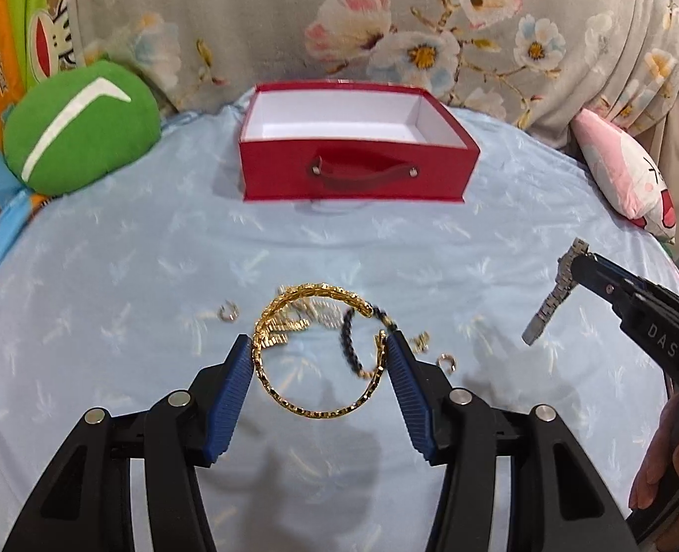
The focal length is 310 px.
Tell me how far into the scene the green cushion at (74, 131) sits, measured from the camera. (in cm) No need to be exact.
35 centimeters
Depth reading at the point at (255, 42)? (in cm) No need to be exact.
47 centimeters
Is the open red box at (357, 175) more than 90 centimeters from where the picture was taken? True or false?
false
